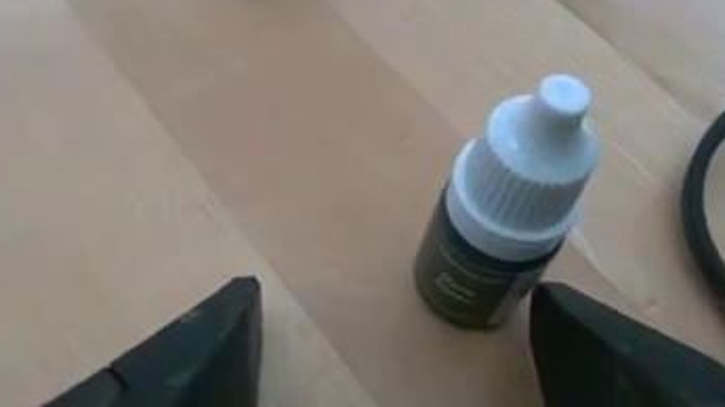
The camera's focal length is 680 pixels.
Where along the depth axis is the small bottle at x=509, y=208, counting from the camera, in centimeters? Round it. 8
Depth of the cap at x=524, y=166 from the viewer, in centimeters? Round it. 8
